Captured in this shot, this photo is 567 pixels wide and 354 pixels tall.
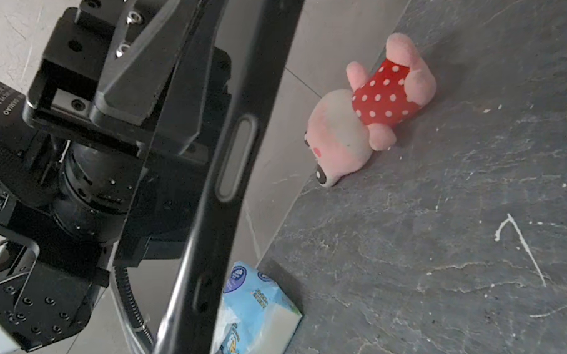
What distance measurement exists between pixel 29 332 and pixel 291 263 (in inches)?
15.74

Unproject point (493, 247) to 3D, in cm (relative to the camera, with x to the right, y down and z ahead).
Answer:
(17.7, 5.5, 38.4)

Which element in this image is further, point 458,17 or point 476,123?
point 458,17

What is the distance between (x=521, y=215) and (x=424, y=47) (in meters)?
0.316

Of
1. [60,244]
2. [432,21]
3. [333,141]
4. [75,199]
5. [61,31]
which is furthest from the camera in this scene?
[432,21]

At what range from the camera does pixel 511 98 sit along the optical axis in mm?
449

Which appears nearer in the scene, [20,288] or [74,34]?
[74,34]

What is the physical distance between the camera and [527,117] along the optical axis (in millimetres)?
423

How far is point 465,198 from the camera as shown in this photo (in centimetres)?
43.2

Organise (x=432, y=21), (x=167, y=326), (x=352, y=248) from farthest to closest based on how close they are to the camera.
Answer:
(x=432, y=21), (x=352, y=248), (x=167, y=326)

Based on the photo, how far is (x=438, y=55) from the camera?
0.582 m

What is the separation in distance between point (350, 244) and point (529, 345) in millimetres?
231

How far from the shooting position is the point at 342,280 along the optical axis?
1.685 feet

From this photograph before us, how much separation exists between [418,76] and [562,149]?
0.180 m

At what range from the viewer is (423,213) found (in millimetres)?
467

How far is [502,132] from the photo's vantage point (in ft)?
1.434

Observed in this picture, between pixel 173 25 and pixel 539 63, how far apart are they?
42.6 centimetres

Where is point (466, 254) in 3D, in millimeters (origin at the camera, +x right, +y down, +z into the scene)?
(162, 64, 402)

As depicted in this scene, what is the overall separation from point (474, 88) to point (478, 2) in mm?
148

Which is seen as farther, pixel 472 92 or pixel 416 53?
pixel 416 53

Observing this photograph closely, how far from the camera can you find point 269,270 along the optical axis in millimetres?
656

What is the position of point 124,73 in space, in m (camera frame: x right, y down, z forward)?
(-0.059, -0.035, 0.147)

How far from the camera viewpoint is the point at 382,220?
511 millimetres
